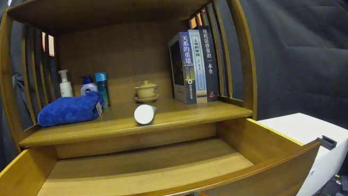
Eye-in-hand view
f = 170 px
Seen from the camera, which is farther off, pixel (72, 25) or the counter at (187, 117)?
pixel (72, 25)
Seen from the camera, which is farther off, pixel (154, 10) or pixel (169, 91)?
pixel (169, 91)
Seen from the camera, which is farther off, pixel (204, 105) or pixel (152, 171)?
pixel (204, 105)
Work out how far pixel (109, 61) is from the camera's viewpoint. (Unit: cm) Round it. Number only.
67
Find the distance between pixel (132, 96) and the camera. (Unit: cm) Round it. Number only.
70
